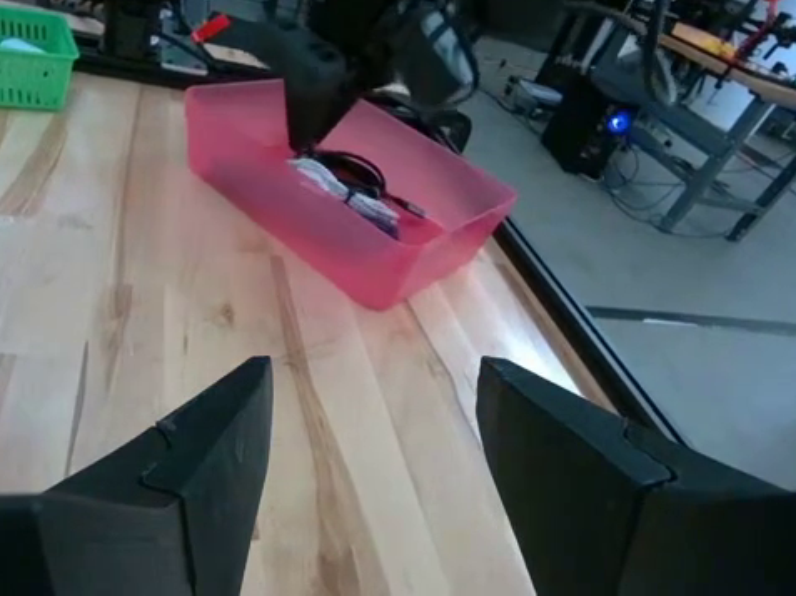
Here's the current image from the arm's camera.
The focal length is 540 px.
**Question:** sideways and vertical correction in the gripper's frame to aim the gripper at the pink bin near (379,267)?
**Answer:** right 20 millimetres, down 62 millimetres

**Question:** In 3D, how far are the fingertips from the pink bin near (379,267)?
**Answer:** roughly 269 millimetres

